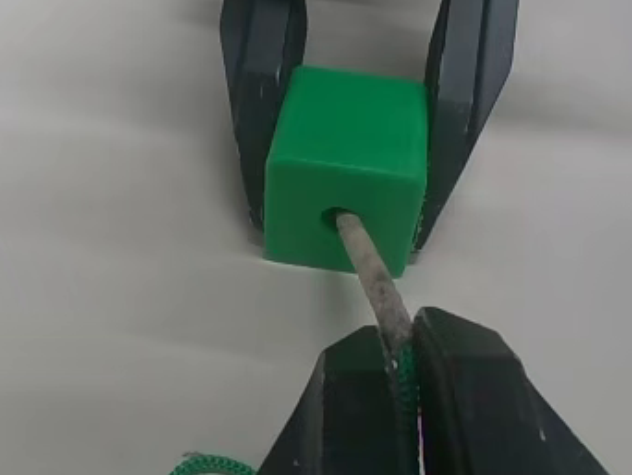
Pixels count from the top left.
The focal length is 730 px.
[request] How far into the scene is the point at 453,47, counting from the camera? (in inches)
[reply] The depth is 5.7 in.
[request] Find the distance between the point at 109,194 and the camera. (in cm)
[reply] It's roughly 15.9 cm from the lens.
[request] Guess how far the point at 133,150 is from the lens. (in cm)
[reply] 16.8 cm from the camera.
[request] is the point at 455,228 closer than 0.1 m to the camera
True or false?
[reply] false
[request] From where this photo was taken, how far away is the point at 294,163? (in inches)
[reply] 5.2 in or so.
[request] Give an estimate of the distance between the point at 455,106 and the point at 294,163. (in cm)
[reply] I get 3.4 cm.
